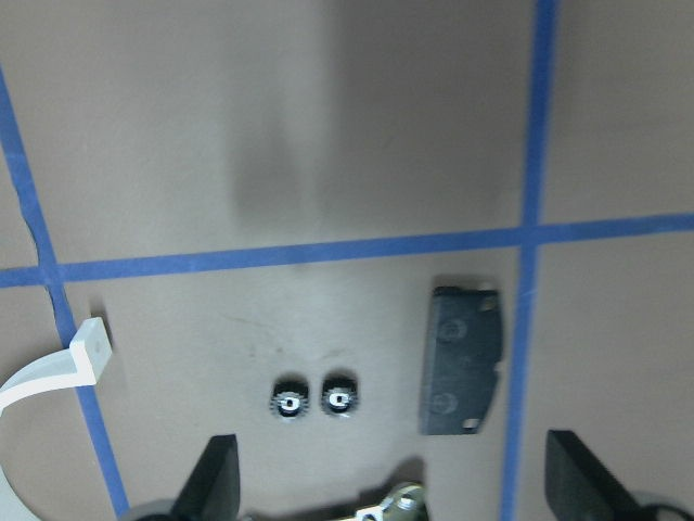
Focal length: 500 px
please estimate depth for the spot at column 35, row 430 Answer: approximately 28.6 cm
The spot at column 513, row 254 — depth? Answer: approximately 25.8 cm
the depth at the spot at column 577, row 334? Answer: approximately 27.6 cm
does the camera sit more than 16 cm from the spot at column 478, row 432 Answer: yes
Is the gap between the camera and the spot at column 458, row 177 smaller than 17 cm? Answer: no
